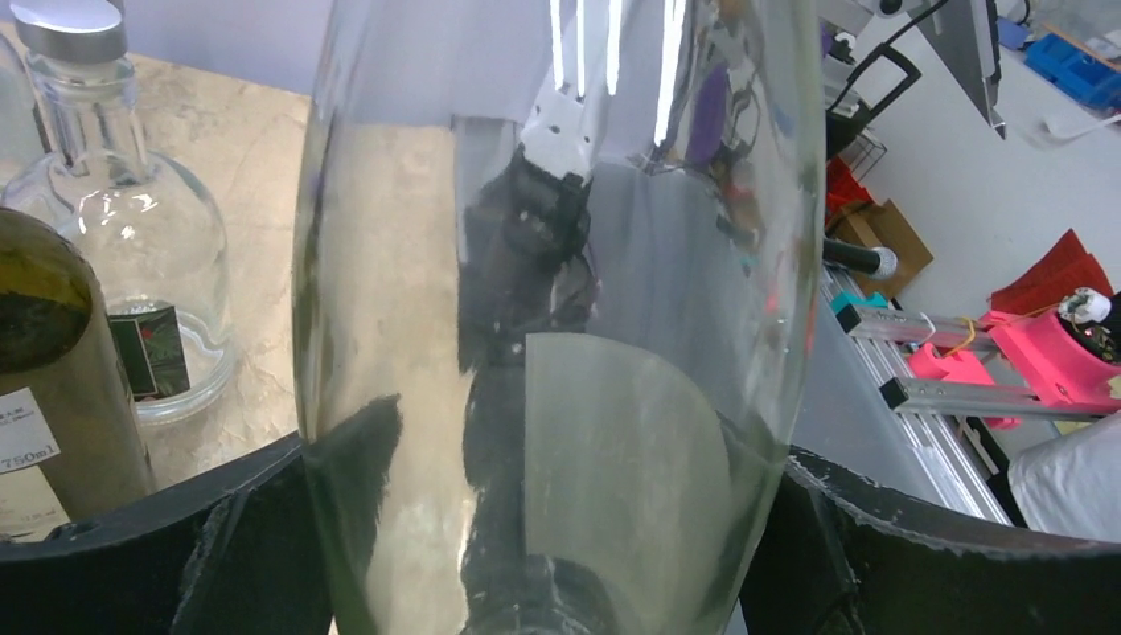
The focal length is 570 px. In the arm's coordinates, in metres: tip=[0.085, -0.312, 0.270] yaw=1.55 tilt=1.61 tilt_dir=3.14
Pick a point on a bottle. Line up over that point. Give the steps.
Bottle: at (106, 191)
Where the gripper would land: below the image
Offset right in the image ≈ -0.187 m
Offset up in the image ≈ 0.139 m
Image right, in the arm's axes = (cos(yaw), sin(yaw)) = (cos(1.55), sin(1.55)) = (0.021, 1.000)
Image up, in the arm's axes = (-sin(yaw), cos(yaw)) = (-1.000, 0.021)
Move = offset right × image right + offset up × image up = -0.187 × (0.021, 1.000) + 0.139 × (-1.000, 0.021) = (-0.143, -0.184) m
Goal = tip + move = (0.085, -0.312) + (-0.143, -0.184) = (-0.058, -0.496) m
Distance to move = √((-0.143)² + (-0.184)²) = 0.233 m
Lined up before the move (within 0.02 m)? 0.233 ≥ 0.02, so no
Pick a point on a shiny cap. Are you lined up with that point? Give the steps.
Shiny cap: at (72, 29)
Where the gripper would land: below the image
Offset right in the image ≈ -0.183 m
Offset up in the image ≈ 0.139 m
Image right, in the arm's axes = (cos(yaw), sin(yaw)) = (cos(1.55), sin(1.55)) = (0.021, 1.000)
Image up, in the arm's axes = (-sin(yaw), cos(yaw)) = (-1.000, 0.021)
Move = offset right × image right + offset up × image up = -0.183 × (0.021, 1.000) + 0.139 × (-1.000, 0.021) = (-0.143, -0.180) m
Goal = tip + move = (0.085, -0.312) + (-0.143, -0.180) = (-0.058, -0.492) m
Distance to move = √((-0.143)² + (-0.180)²) = 0.230 m
Lined up (within 0.02 m)? 0.230 ≥ 0.02, so no
